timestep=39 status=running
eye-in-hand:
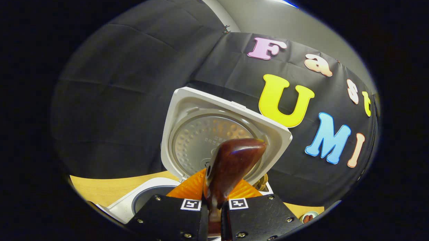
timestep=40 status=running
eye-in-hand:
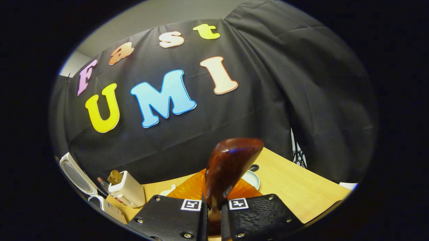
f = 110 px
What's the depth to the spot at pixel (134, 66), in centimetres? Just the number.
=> 49.4
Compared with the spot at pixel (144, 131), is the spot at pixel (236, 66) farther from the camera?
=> Yes
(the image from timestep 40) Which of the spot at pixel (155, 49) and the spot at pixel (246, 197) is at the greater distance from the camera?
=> spot at pixel (155, 49)
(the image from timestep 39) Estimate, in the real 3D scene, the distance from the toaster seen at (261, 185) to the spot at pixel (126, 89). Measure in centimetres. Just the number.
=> 95.5
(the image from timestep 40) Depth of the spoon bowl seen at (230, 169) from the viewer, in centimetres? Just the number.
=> 5.8
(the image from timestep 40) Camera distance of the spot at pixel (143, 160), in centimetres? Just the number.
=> 51.8
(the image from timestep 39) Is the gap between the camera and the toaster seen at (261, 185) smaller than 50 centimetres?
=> Yes
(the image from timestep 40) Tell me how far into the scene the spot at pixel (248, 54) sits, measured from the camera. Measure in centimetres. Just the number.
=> 63.7
